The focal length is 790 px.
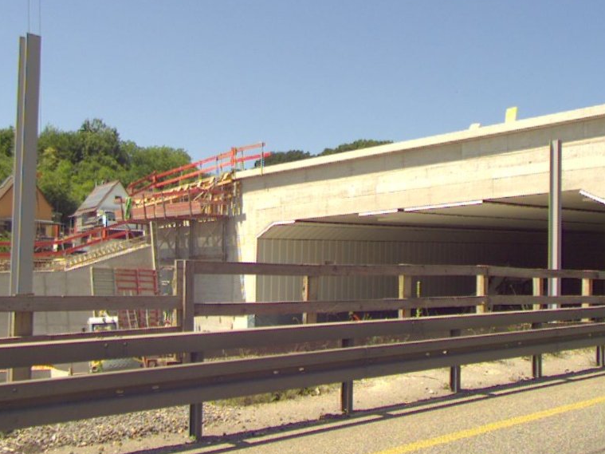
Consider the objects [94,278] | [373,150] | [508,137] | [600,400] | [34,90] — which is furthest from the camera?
[94,278]

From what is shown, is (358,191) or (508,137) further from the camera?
(358,191)

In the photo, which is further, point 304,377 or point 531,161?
point 531,161

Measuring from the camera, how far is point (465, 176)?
29042 millimetres

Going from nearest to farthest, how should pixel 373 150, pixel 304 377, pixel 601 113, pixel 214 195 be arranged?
1. pixel 304 377
2. pixel 601 113
3. pixel 373 150
4. pixel 214 195

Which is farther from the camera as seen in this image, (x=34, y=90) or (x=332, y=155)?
(x=332, y=155)

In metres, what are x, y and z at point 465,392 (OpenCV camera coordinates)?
(1.83, 1.81, 9.27)

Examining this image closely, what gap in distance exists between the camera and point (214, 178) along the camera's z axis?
124ft

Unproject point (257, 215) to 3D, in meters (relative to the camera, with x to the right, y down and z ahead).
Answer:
(-2.09, -0.48, 36.15)

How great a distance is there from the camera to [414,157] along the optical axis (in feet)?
101

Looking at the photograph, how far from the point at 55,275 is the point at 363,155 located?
13.9 metres

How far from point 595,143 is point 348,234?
1608 centimetres

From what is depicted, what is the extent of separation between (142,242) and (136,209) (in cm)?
213

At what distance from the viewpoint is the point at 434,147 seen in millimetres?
30054

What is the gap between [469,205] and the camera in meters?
30.6

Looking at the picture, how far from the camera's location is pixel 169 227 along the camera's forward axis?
40.6 meters

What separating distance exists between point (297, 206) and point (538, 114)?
438 inches

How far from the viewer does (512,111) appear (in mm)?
31760

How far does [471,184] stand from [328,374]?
2249cm

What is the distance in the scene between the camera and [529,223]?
43.2 meters

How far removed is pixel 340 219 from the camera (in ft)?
119

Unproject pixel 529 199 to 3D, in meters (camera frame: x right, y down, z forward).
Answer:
(8.18, -0.92, 30.31)

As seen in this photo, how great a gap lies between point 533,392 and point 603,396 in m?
0.73
